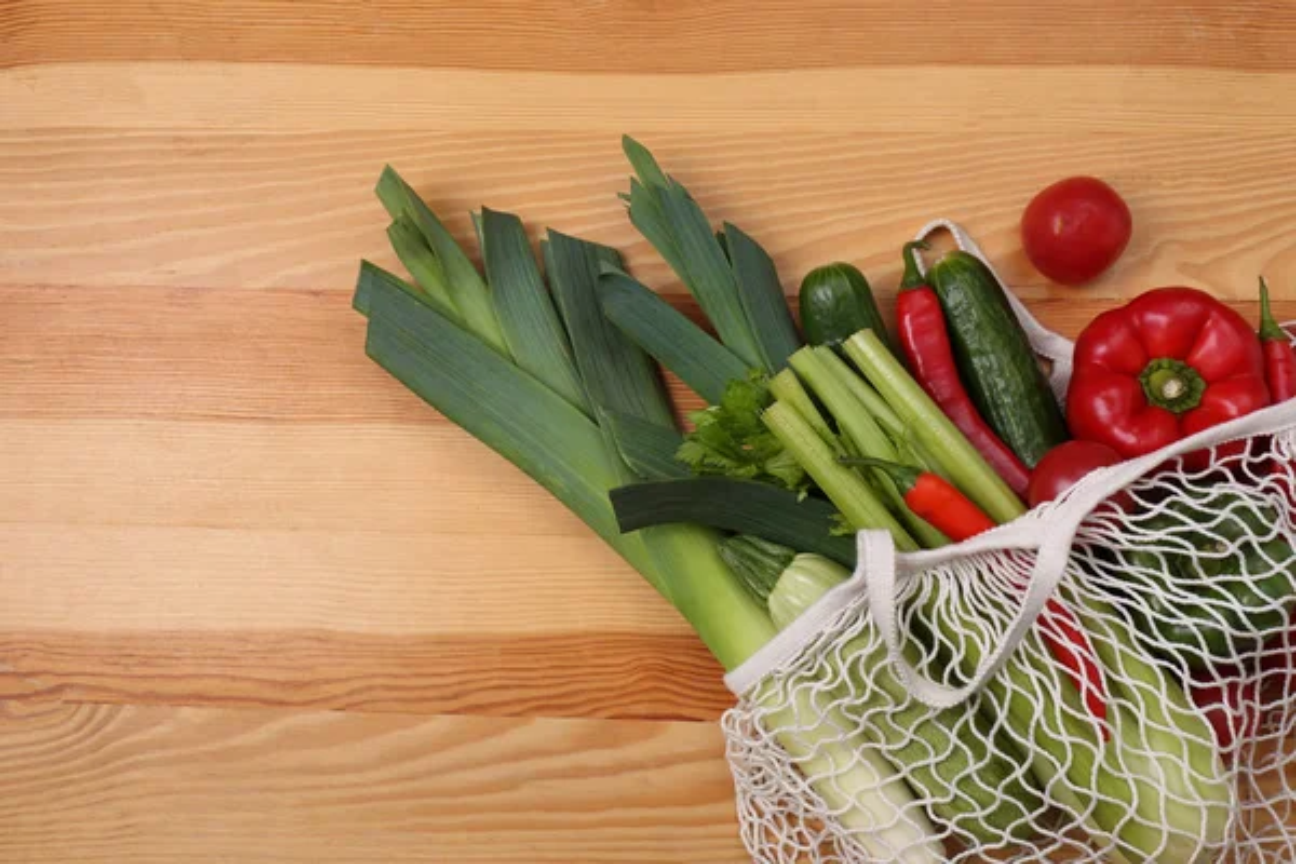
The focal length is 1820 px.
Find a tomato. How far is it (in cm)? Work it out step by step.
Position in the image: (1076, 230)
Opposite edges: (1031, 262), (1119, 197)
Apparent span = √((1119 - 1031)² + (262 - 197)²) = 109 px
Actual span ≈ 5.6 cm
Distance from the camera = focal length × actual span / apparent span = 1820 × 5.6 / 109 = 93.5 cm
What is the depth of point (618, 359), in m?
0.926
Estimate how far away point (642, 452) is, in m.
0.880
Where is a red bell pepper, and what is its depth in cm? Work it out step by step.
Position in the image: (1163, 370)
Opposite edges: (1068, 402), (1258, 340)
Apparent span = √((1258 - 1068)² + (402 - 340)²) = 200 px
Actual span ≈ 9.7 cm
Distance from the camera = focal length × actual span / apparent span = 1820 × 9.7 / 200 = 88.3 cm
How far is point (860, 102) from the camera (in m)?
0.996
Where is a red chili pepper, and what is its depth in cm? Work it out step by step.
Position in the image: (973, 523)
Opposite edges: (875, 459), (1109, 735)
Apparent span = √((1109 - 875)² + (735 - 459)²) = 362 px
Actual span ≈ 16.4 cm
Distance from the camera = focal length × actual span / apparent span = 1820 × 16.4 / 362 = 82.5 cm
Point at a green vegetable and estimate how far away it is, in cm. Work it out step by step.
Position in the image: (556, 452)
Opposite edges: (361, 279), (763, 642)
Apparent span = √((763 - 361)² + (642 - 279)²) = 542 px
Actual span ≈ 27.0 cm
Distance from the camera = focal length × actual span / apparent span = 1820 × 27.0 / 542 = 90.7 cm
